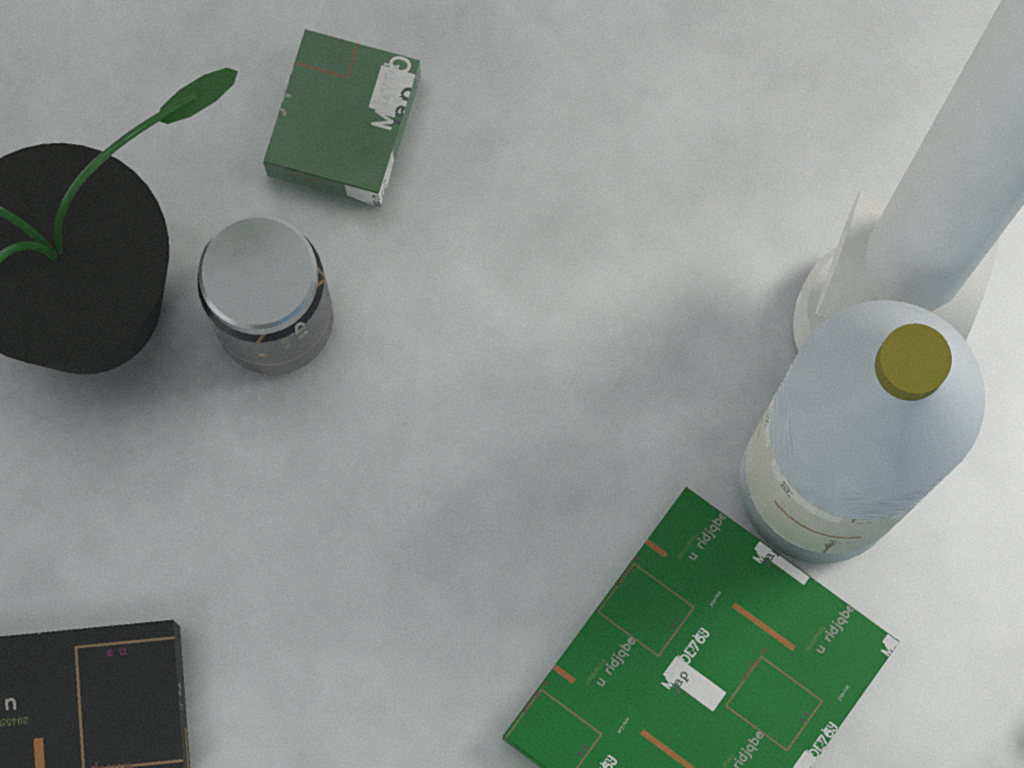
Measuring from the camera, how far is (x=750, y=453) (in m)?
1.297

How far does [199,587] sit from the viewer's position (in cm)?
134.1

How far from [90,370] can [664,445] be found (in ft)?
1.012

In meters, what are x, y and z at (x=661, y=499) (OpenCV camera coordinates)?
(0.080, 0.062, 1.352)

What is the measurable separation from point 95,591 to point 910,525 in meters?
0.436

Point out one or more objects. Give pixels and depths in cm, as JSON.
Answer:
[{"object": "jar", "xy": [265, 294], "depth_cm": 126.5}]

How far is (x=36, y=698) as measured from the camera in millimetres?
1296

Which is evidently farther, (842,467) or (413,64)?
(413,64)

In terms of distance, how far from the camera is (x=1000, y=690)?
1.333m

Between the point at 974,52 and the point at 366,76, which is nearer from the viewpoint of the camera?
the point at 974,52

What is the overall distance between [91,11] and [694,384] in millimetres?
395

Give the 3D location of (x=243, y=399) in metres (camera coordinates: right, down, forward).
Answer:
(-0.145, 0.008, 1.362)

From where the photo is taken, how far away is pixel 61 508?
1349 millimetres

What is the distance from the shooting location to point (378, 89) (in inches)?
53.91

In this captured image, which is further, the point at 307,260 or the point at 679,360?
the point at 679,360

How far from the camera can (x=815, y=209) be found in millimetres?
1386

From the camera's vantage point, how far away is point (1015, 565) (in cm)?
134.7

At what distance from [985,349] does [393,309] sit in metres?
0.322
